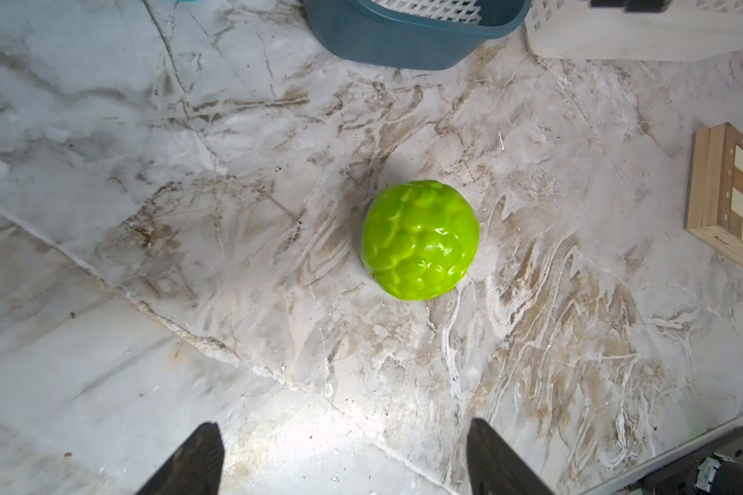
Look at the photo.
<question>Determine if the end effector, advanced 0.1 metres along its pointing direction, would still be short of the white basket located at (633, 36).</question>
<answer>Yes</answer>
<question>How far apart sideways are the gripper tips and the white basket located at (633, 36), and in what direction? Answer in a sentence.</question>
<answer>With respect to the gripper tips, the lateral displacement of the white basket located at (633, 36) is 23.7 centimetres right.</answer>
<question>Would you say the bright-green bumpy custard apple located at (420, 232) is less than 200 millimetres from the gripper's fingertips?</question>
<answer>Yes</answer>
